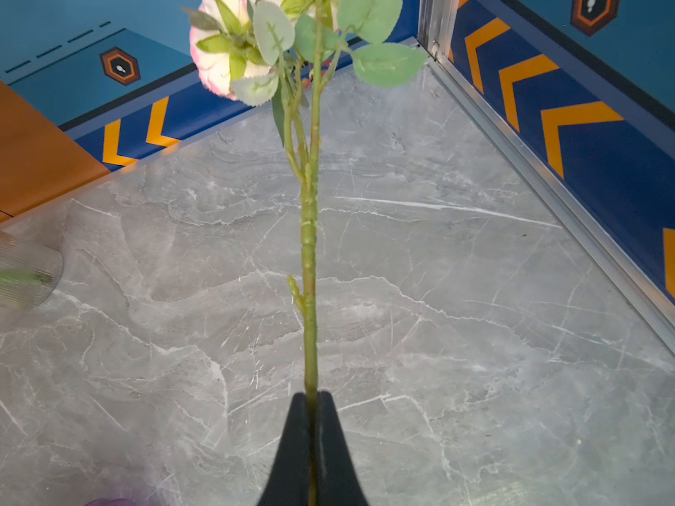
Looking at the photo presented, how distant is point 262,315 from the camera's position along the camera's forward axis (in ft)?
1.007

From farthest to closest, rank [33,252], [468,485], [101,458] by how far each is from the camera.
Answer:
[33,252]
[101,458]
[468,485]

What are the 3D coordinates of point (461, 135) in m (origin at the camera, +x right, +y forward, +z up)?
(0.150, 0.361, 0.136)

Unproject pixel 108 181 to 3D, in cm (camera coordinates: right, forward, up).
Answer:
(-37.7, 43.2, 11.0)

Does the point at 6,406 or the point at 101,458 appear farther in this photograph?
the point at 6,406

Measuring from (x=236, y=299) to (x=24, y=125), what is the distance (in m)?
0.405

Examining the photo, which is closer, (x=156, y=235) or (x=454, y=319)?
(x=454, y=319)

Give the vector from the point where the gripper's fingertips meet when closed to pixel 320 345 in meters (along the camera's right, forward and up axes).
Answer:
(-0.008, 0.192, -0.038)

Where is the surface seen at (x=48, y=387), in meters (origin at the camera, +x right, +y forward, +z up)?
(-0.342, 0.309, -0.149)

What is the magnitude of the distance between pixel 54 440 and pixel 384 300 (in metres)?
0.380

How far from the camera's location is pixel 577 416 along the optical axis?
9.53 inches

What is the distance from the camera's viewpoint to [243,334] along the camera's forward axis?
301 mm

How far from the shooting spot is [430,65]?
43.3 centimetres

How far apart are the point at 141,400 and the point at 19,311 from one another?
0.252 m

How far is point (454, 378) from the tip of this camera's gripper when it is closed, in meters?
0.207

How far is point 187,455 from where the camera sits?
264 mm

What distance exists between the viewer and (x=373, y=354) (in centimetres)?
27.7

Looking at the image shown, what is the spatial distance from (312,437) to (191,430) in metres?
0.267

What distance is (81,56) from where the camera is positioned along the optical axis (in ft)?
1.088

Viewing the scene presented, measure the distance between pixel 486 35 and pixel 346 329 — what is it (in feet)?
1.340

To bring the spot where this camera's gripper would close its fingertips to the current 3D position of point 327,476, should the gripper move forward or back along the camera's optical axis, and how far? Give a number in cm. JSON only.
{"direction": "back", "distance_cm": 3.3}

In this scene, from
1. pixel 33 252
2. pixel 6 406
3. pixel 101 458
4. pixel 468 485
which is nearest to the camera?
pixel 468 485

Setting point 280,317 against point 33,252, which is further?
point 33,252

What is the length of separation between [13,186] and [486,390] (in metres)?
0.720

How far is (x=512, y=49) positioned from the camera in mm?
366

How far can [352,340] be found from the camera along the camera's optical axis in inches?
11.20

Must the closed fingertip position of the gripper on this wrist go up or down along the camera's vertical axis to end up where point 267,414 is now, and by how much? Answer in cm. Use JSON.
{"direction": "down", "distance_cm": 9.6}
